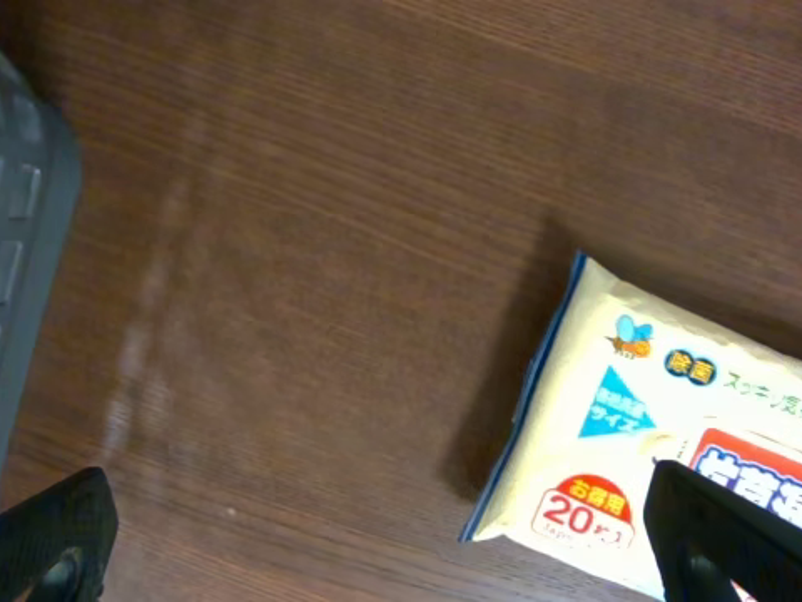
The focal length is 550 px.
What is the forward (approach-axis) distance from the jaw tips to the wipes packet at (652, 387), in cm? 11.5 cm
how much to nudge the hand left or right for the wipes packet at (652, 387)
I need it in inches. right 4.4 in
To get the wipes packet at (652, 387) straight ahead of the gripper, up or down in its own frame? down
